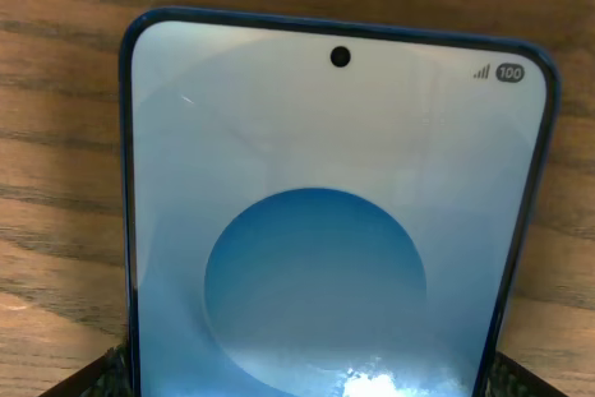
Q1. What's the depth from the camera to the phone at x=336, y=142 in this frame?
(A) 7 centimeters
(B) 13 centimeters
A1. (A)

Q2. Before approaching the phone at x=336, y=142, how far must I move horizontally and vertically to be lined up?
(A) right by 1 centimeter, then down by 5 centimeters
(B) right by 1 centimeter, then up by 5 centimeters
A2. (B)

